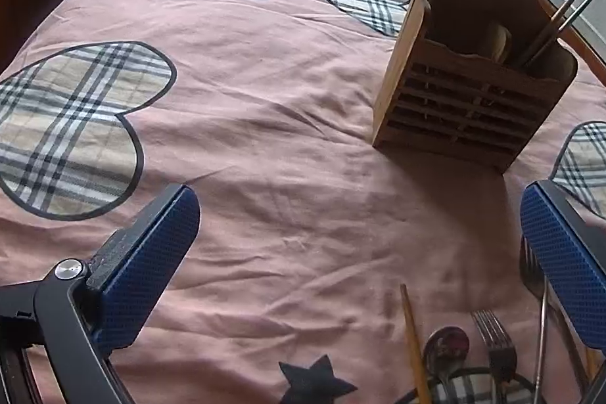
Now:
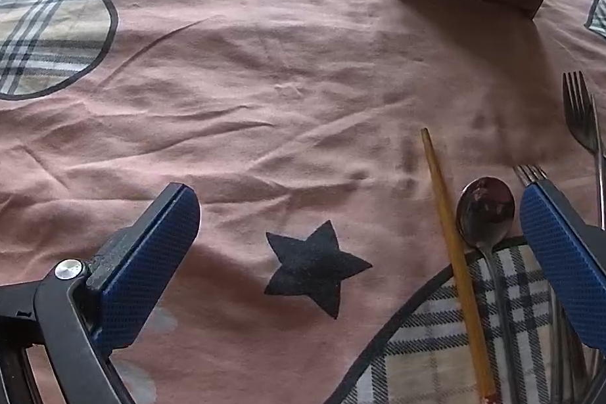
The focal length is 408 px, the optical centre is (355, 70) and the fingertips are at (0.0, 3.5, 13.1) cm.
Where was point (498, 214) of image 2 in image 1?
[456, 356]
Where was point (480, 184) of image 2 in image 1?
[443, 333]
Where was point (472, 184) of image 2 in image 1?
[437, 332]
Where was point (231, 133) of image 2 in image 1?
[248, 280]
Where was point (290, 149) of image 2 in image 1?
[296, 297]
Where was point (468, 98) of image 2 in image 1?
[441, 255]
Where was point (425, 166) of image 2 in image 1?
[401, 313]
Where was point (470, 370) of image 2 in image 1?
out of view
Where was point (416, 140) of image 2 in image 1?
[395, 291]
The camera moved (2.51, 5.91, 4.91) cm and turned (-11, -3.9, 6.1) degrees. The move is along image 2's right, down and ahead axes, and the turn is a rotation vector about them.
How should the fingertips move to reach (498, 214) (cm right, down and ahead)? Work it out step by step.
Match in image 1: (456, 356)
Lens distortion: too large to triangulate
Depth ~ 18.5 cm
Right of the camera ~ 7.1 cm
Down from the camera ~ 7.2 cm
Offset = (right, down, depth) - fingertips = (7.1, 7.2, 18.5) - (0.0, 3.5, 13.1) = (7.1, 3.7, 5.4) cm
Between the fingers? no
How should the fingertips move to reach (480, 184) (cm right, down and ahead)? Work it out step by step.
Match in image 1: (443, 333)
Lens distortion: too large to triangulate
Depth ~ 18.9 cm
Right of the camera ~ 6.1 cm
Down from the camera ~ 5.6 cm
Offset = (right, down, depth) - fingertips = (6.1, 5.6, 18.9) - (0.0, 3.5, 13.1) = (6.1, 2.1, 5.8) cm
Between the fingers? no
